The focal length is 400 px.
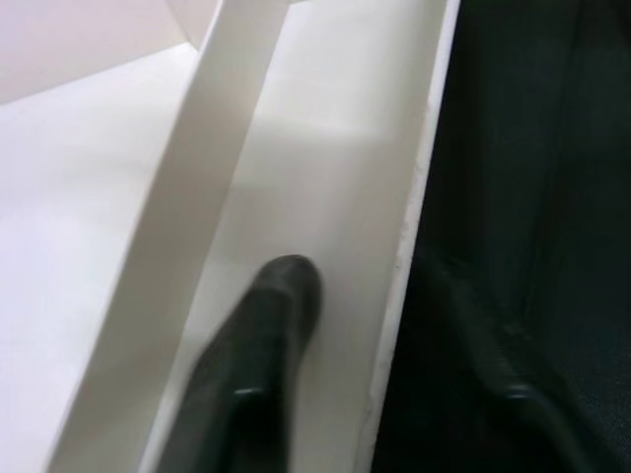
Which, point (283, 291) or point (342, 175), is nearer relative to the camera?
point (283, 291)

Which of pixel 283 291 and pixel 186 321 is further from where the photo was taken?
pixel 186 321

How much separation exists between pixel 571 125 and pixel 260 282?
0.11 m

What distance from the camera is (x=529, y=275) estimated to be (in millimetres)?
102

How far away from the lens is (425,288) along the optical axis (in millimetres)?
74

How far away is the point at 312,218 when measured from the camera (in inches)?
5.19

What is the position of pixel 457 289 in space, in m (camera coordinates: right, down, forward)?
(0.025, 0.010, 0.072)

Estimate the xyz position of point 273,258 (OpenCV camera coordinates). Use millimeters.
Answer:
(-14, 8, 123)

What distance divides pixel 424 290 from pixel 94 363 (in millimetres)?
72

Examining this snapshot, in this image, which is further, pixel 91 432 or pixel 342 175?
pixel 342 175

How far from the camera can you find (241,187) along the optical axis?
143 millimetres

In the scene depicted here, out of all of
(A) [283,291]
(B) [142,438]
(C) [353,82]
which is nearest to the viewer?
(A) [283,291]

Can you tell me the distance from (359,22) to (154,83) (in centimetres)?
9.3

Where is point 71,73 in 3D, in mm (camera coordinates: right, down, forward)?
(-117, -75, 186)

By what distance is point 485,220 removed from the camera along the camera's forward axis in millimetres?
113

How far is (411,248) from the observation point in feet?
0.24

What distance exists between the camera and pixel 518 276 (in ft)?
0.34

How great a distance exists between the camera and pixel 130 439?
103 mm

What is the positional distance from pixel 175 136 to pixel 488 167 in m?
0.09

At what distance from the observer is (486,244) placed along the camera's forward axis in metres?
0.11

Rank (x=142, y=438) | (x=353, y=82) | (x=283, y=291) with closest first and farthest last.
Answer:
(x=283, y=291), (x=142, y=438), (x=353, y=82)

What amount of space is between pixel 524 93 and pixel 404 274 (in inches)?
3.62

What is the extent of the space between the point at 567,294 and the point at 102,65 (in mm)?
206
